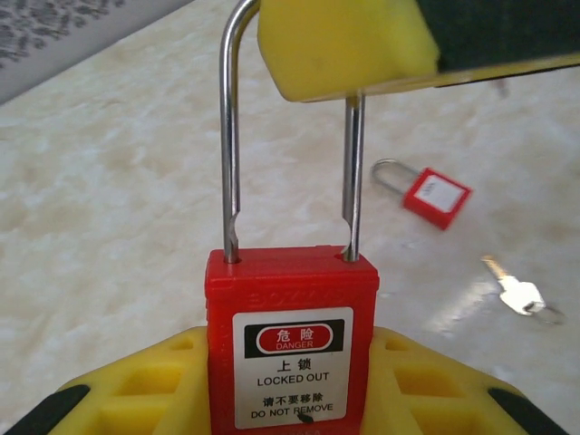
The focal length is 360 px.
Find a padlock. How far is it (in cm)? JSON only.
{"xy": [436, 197], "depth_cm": 30.6}
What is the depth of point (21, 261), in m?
0.365
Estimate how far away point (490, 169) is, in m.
0.333
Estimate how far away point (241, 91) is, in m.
0.430
